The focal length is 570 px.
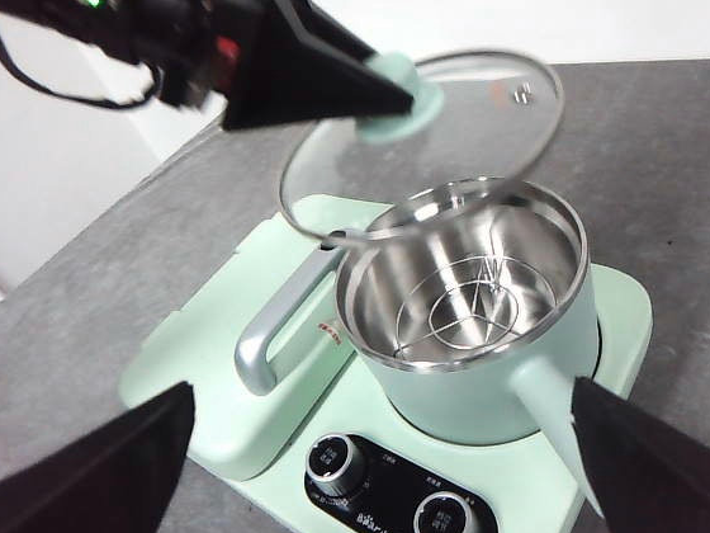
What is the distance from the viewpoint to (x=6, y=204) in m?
1.33

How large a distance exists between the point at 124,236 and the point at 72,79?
2.435 feet

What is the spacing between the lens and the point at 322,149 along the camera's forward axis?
1.154 ft

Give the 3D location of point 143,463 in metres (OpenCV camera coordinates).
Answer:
(-0.037, 0.034, 0.103)

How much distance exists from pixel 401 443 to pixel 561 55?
0.58 m

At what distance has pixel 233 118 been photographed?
0.27 metres

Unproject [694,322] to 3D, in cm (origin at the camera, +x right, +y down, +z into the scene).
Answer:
(24.8, 4.1, 40.8)

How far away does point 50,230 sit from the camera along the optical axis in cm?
141.4

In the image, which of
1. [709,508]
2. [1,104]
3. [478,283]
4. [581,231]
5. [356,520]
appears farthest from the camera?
[1,104]

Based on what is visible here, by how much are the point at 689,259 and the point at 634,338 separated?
136 mm

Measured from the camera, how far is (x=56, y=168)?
1.39 meters

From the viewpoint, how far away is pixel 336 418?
403 mm

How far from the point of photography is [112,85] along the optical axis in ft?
4.63

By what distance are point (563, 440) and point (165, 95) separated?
0.25 m

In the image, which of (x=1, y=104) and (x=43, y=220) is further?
(x=43, y=220)

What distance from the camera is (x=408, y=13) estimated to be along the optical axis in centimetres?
82.1

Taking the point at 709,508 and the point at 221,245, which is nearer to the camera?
the point at 709,508

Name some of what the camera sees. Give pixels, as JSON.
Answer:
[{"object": "wire rack", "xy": [474, 307]}]
